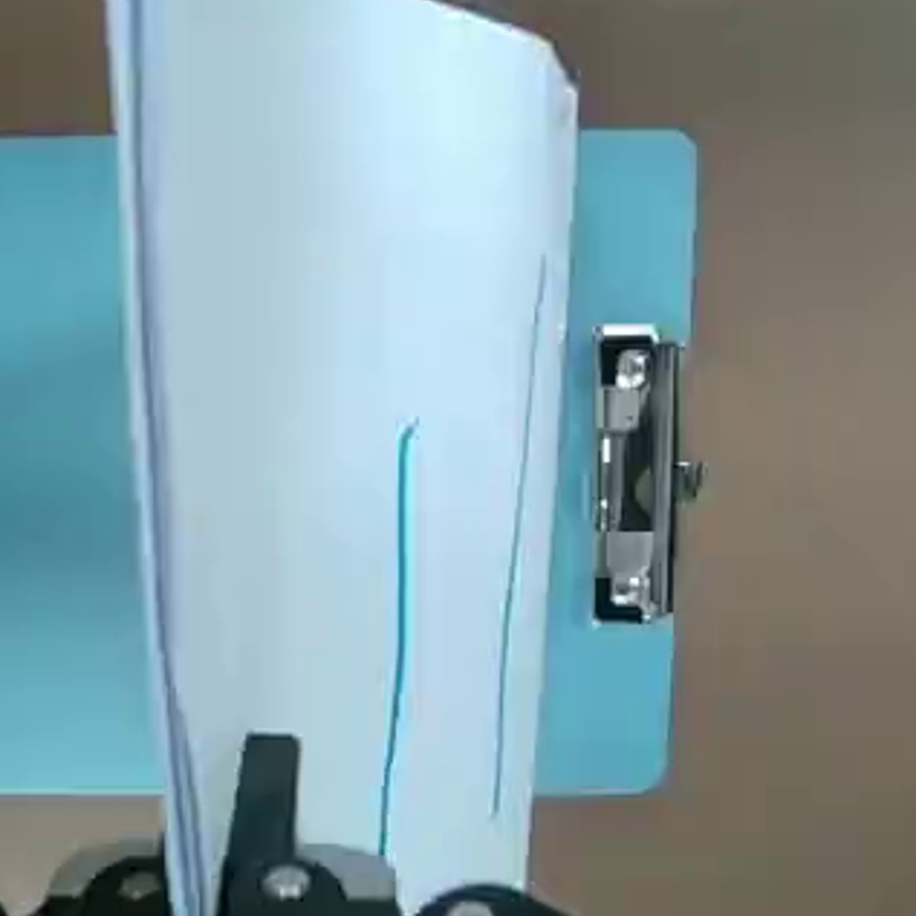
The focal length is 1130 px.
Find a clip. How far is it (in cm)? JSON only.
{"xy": [628, 481], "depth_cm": 36.5}
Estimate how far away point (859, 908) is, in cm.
39.4
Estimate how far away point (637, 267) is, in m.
0.356
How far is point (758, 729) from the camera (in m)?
0.383
